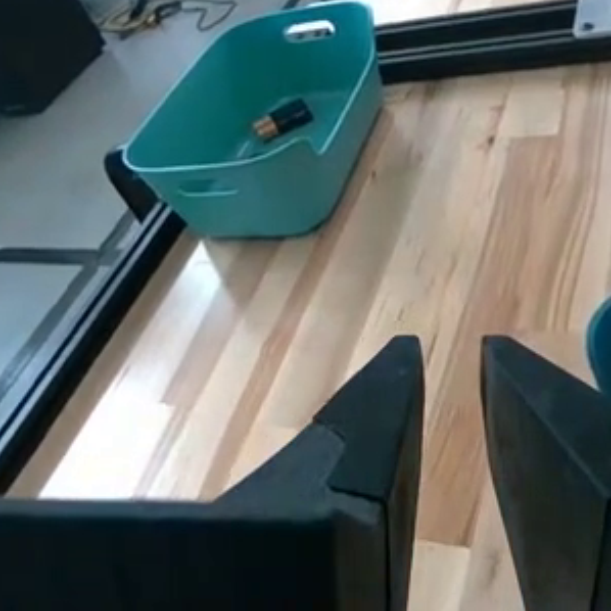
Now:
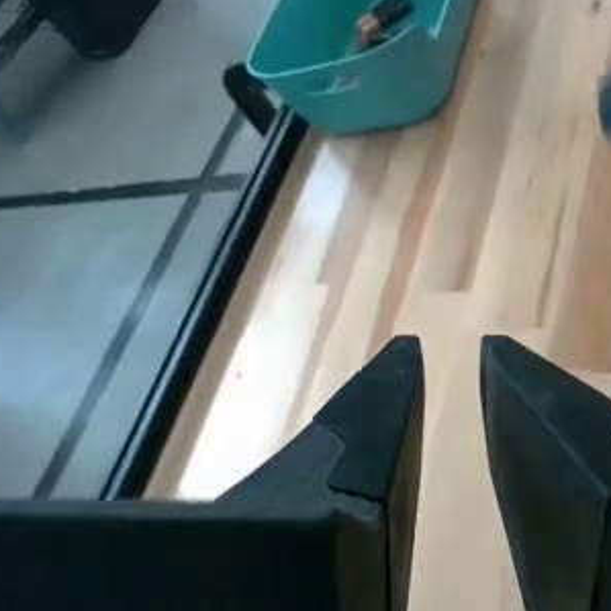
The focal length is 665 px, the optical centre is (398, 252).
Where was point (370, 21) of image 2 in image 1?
[268, 125]
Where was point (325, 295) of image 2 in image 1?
[170, 413]
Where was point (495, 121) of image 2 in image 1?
[376, 245]
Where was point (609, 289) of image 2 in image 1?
[468, 445]
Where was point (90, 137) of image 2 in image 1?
out of view
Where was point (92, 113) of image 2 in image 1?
out of view
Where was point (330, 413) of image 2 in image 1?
on the gripper
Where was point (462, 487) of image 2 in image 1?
out of view
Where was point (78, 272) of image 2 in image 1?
out of view
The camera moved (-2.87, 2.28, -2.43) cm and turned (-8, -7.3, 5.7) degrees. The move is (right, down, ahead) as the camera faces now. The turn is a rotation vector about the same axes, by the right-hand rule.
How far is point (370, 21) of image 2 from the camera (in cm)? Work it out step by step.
Match in image 1: (268, 125)
Lens distortion: small
With the camera's turn undone = (268, 125) rotated by (8, 7.3, -5.7) degrees = (334, 39)
Disparity in x = 334 - 370 = -36 px
Pixels from centre = 334 - 398 = -64 px
Depth = (focal length * move right - pixels from centre * move ahead) / disparity = (665 * (-2.87) - (-64) * (-2.43)) / (-36) = (-1908.55 - 155.52) / (-36) = -2064.07 / (-36) = 57.3 cm
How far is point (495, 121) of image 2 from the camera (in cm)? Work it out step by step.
Match in image 1: (376, 245)
Lens distortion: small
With the camera's turn undone = (376, 245) rotated by (8, 7.3, -5.7) degrees = (456, 149)
Disparity in x = 456 - 495 = -39 px
Pixels from centre = 456 - 398 = 58 px
Depth = (focal length * move right - pixels from centre * move ahead) / disparity = (665 * (-2.87) - 58 * (-2.43)) / (-39) = (-1908.55 - (-140.94)) / (-39) = -1767.61 / (-39) = 45.3 cm
